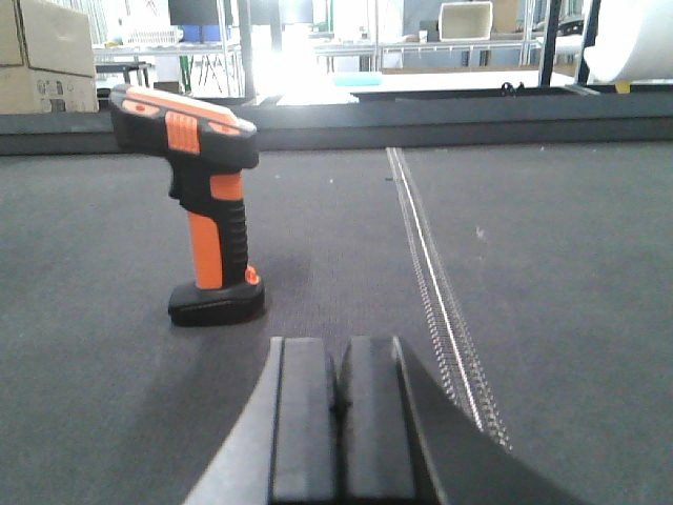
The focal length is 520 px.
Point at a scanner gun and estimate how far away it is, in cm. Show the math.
Location: (205, 201)
Endpoints: (181, 96), (201, 326)
Size in pixels = √((201 - 181)² + (326 - 96)²) = 231 px
True size ≈ 17.8 cm
Depth = focal length · true size / size in pixels = 520 · 17.8 / 231 = 40.1 cm
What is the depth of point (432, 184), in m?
0.763
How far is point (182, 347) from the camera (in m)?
0.397
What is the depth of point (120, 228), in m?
0.639
